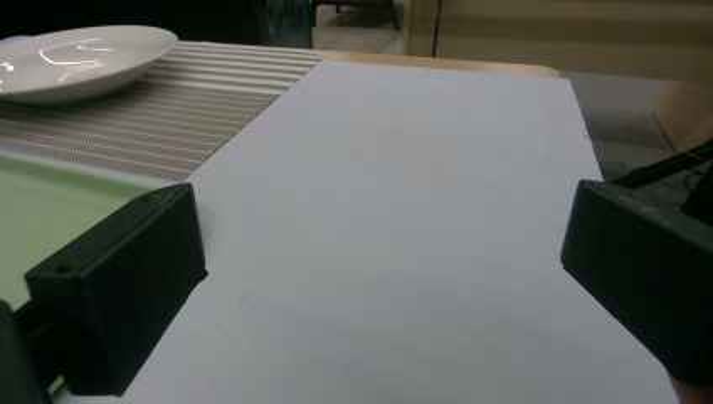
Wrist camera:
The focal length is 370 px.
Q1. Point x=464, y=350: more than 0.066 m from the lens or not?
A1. Yes

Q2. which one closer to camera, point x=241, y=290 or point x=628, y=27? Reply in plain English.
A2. Comparing how far point x=241, y=290 and point x=628, y=27 are from the camera, the nearer is point x=241, y=290.

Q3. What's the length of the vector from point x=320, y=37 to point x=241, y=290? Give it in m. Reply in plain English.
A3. Going straight from point x=320, y=37 to point x=241, y=290 covers 3.069 m.

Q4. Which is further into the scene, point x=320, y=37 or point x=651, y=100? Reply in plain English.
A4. Out of point x=320, y=37 and point x=651, y=100, the one further from the camera is point x=320, y=37.

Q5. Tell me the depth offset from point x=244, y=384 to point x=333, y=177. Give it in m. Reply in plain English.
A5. The extra depth of point x=333, y=177 over point x=244, y=384 is 0.108 m.

